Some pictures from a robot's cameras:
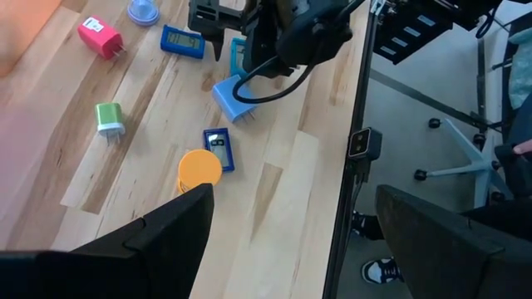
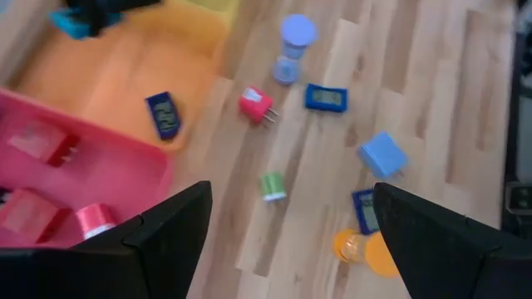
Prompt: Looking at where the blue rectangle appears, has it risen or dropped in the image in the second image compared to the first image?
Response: dropped

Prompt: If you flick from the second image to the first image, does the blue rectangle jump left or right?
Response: left

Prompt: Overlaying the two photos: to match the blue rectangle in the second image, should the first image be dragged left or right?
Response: right

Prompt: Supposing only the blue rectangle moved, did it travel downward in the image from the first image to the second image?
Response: yes

